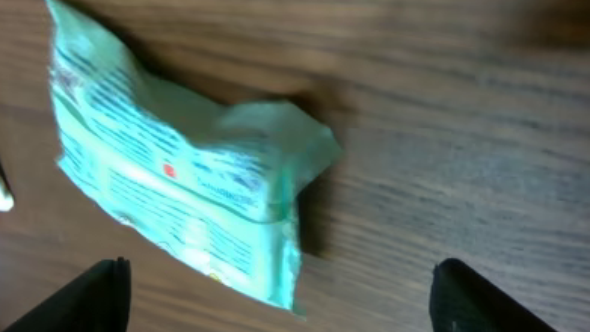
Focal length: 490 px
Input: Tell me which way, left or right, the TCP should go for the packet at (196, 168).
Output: Should be left.
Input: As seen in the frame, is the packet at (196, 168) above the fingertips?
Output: Yes.
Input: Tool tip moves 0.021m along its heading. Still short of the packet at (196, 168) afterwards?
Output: Yes
